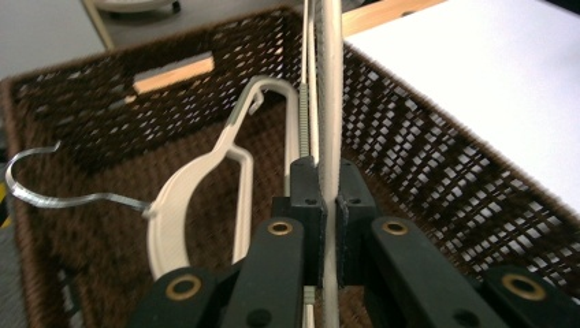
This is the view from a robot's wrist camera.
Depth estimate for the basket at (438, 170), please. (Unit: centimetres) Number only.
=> 23.7
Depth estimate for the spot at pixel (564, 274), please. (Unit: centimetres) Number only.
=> 18.5
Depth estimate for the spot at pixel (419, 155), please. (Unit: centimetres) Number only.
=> 24.8
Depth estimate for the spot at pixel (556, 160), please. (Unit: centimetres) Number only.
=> 35.3
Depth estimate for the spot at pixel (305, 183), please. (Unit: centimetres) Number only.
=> 9.1
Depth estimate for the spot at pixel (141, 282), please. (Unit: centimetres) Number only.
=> 24.9
